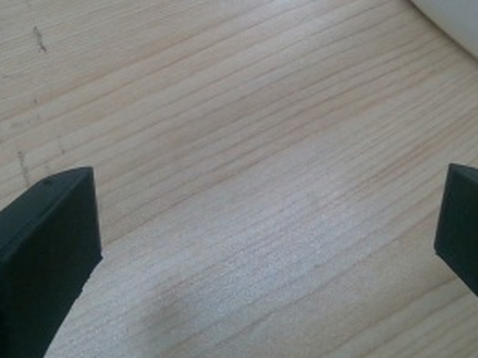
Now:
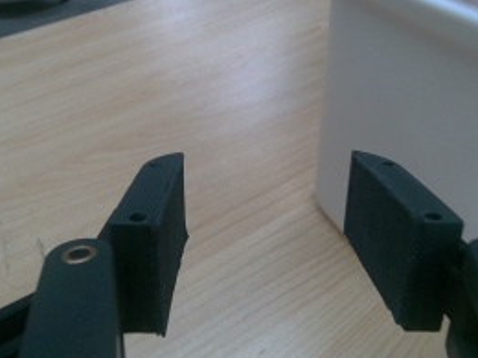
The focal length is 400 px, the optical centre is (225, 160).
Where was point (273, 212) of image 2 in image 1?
out of view
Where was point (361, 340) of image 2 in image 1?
[455, 143]
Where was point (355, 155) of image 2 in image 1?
on the gripper
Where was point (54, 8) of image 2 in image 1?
out of view
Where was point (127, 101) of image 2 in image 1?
out of view
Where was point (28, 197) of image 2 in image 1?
out of view
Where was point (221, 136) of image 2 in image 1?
out of view
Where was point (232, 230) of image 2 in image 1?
[281, 19]
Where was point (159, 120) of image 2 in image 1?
out of view
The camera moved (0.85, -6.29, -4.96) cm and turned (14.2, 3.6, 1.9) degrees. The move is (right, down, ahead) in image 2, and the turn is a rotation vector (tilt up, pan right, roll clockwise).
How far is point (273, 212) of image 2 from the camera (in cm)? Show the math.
Same point in image 1: out of view, so can't triangulate
Estimated depth ≈ 25.8 cm
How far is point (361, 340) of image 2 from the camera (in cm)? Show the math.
Same point in image 1: (455, 143)
Lens distortion: small
Corrected for the turn = (455, 143) rotated by (-14.2, -3.6, -1.9) degrees = (427, 235)
Disparity in y = 235 - 340 = -105 px
Pixels from centre = 235 - 160 = 75 px
Depth = (focal length × move down - pixels from centre × move ahead) / disparity = (400 × (-6.29) - 75 × (-4.96)) / (-105) = (-2516 - (-372)) / (-105) = -2144 / (-105) = 20.4 cm
